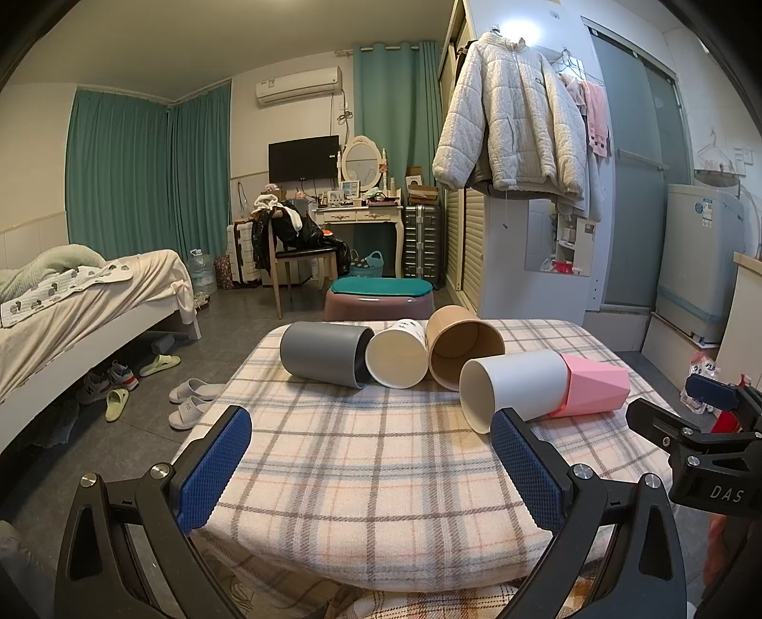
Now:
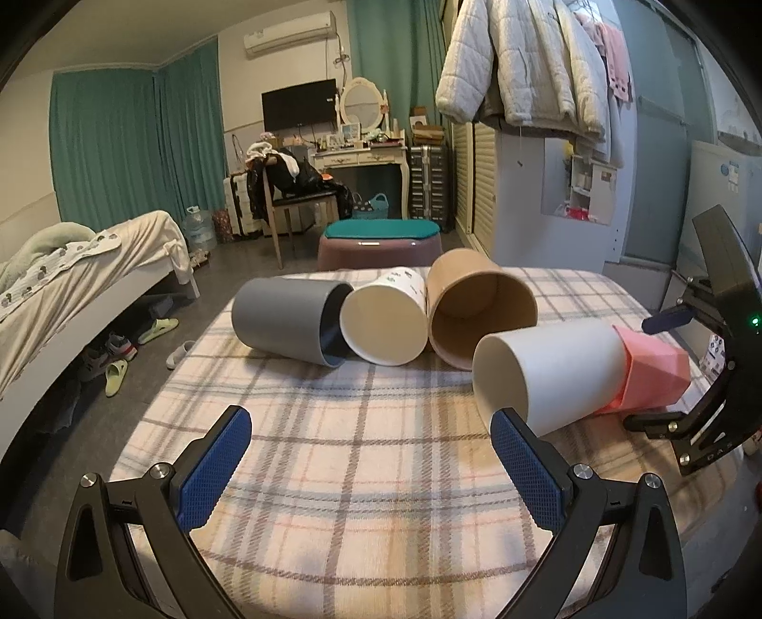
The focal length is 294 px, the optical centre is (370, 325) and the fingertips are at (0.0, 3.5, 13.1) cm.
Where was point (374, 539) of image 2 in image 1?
[399, 491]
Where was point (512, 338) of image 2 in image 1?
[486, 362]
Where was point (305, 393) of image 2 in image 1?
[339, 405]
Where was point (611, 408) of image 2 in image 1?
[561, 411]
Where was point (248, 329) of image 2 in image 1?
[293, 360]
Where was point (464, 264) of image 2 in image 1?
[454, 316]
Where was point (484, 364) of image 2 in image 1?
[467, 380]
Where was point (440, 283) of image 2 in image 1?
[436, 329]
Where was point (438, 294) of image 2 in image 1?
[435, 337]
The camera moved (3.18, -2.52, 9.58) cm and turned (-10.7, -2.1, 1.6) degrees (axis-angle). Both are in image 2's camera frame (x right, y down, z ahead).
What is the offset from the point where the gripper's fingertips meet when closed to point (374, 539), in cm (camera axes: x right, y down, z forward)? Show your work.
Same point in image 1: (399, 491)
Lens distortion: too large to triangulate
Depth by eye ≈ 12.7 cm
Right of the camera ≈ 0.2 cm
Down from the camera ≈ 11.5 cm
From the fingertips = (right, down, depth) - fingertips = (0.2, 11.5, 12.7) - (0.0, 3.5, 13.1) = (0.2, 8.0, -0.4) cm
Between the fingers? no
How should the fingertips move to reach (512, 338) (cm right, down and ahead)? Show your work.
Same point in image 1: (486, 362)
Lens distortion: small
With the camera's turn undone = (486, 362) rotated by (10.7, 2.1, -1.6) degrees = (498, 304)
Disparity in y = 304 - 338 = -34 px
Pixels from centre = 304 - 325 = -21 px
Depth = (focal length * move down - pixels from centre * move ahead) / disparity = (294 * (-2.52) - (-21) * 9.58) / (-34) = (-740.88 - (-201.18)) / (-34) = -539.7 / (-34) = 15.9 cm
Right of the camera ≈ 8.4 cm
Down from the camera ≈ 0.8 cm
From the fingertips = (right, down, depth) - fingertips = (8.4, 0.8, 15.9) - (0.0, 3.5, 13.1) = (8.4, -2.7, 2.8) cm
Between the fingers? no
